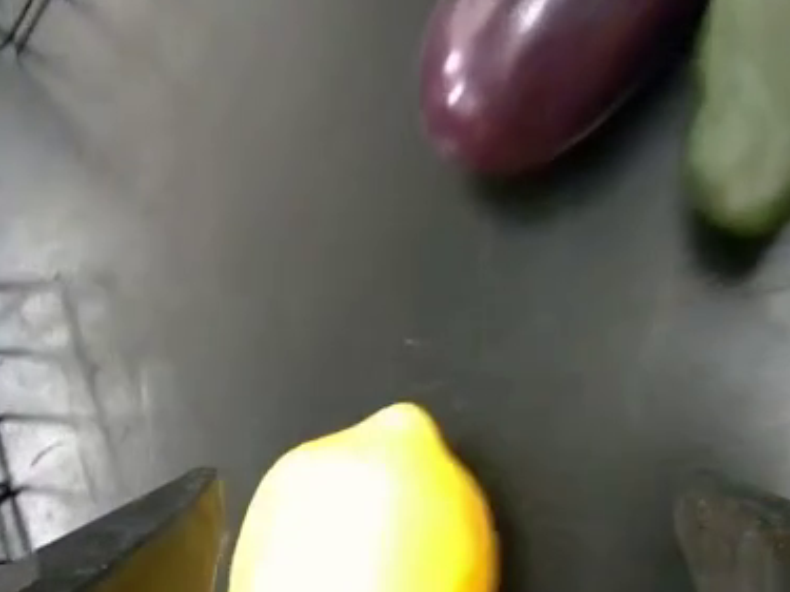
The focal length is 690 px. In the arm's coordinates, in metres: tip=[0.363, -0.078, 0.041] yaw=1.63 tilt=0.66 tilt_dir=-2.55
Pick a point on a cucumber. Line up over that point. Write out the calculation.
Cucumber: at (786, 93)
Spot straight below the gripper: (488, 501)
Gap right in the picture: about 0.057 m
Gap up in the picture: about 0.067 m
Picture right, in the arm's axes = (cos(yaw), sin(yaw)) = (cos(1.63), sin(1.63)) = (-0.059, 0.998)
Picture up, in the arm's axes = (-sin(yaw), cos(yaw)) = (-0.998, -0.059)
Move = gap right * picture right + gap up * picture up = 0.057 * (-0.059, 0.998) + 0.067 * (-0.998, -0.059) = (-0.070, 0.053) m
Goal = tip + move = (0.363, -0.078) + (-0.070, 0.053) = (0.293, -0.025) m
Distance to move = sqrt((-0.070)^2 + 0.053^2) = 0.088 m
Lined up before moving (within 0.02 m)? 0.088 >= 0.02, so no
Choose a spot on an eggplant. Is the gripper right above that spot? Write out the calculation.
Eggplant: at (538, 72)
Spot straight below the gripper: (488, 501)
Gap right in the picture: about 0.016 m
Gap up in the picture: about 0.081 m
Picture right, in the arm's axes = (cos(yaw), sin(yaw)) = (cos(1.63), sin(1.63)) = (-0.059, 0.998)
Picture up, in the arm's axes = (-sin(yaw), cos(yaw)) = (-0.998, -0.059)
Move = gap right * picture right + gap up * picture up = 0.016 * (-0.059, 0.998) + 0.081 * (-0.998, -0.059) = (-0.082, 0.011) m
Goal = tip + move = (0.363, -0.078) + (-0.082, 0.011) = (0.281, -0.067) m
Distance to move = sqrt((-0.082)^2 + 0.011^2) = 0.083 m
Lined up (within 0.02 m)? 0.083 >= 0.02, so no
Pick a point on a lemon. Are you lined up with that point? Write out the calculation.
Lemon: at (363, 574)
Spot straight below the gripper: (488, 501)
Gap right in the picture: about -0.019 m
Gap up in the picture: about -0.013 m
Picture right, in the arm's axes = (cos(yaw), sin(yaw)) = (cos(1.63), sin(1.63)) = (-0.059, 0.998)
Picture up, in the arm's axes = (-sin(yaw), cos(yaw)) = (-0.998, -0.059)
Move = gap right * picture right + gap up * picture up = -0.019 * (-0.059, 0.998) + (-0.013) * (-0.998, -0.059) = (0.014, -0.018) m
Goal = tip + move = (0.363, -0.078) + (0.014, -0.018) = (0.377, -0.096) m
Distance to move = sqrt(0.014^2 + (-0.018)^2) = 0.023 m
Lined up (within 0.02 m)? 0.023 >= 0.02, so no
